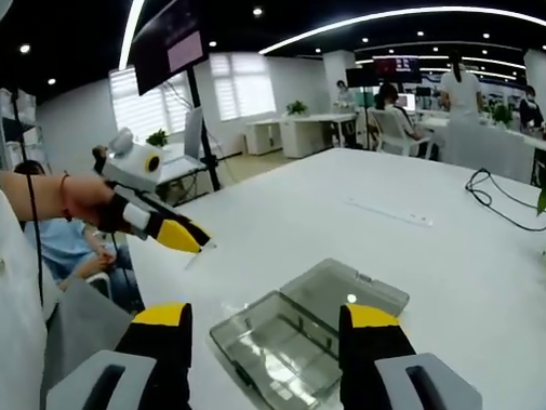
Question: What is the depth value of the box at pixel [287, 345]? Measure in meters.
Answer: 0.268 m

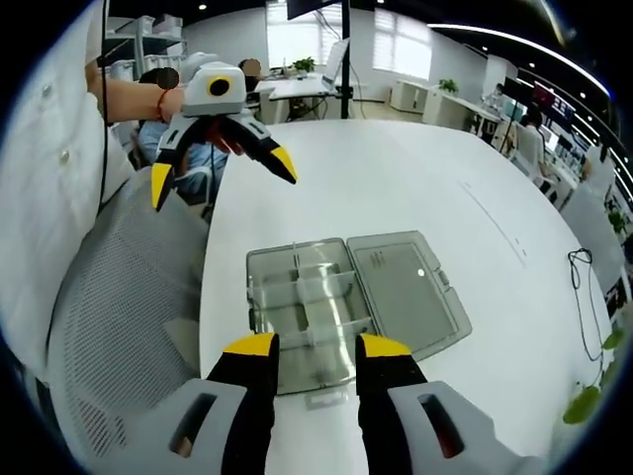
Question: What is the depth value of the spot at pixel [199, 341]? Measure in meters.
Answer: 0.220 m

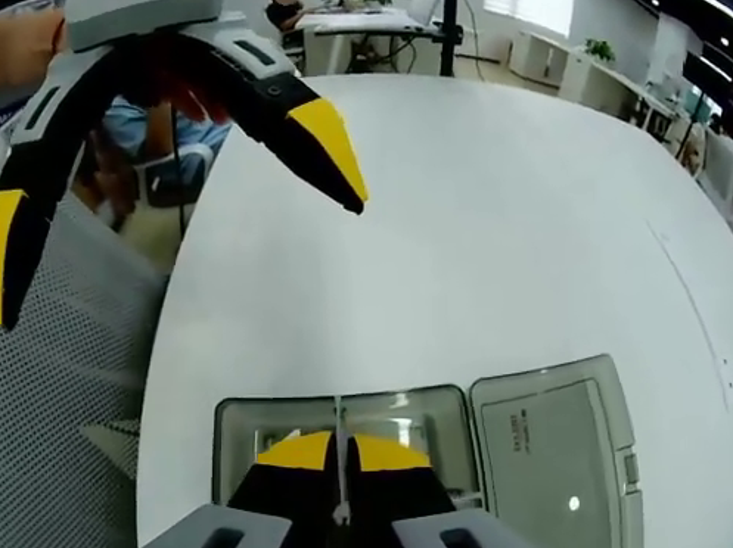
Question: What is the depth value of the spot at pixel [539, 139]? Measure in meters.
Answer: 0.401 m

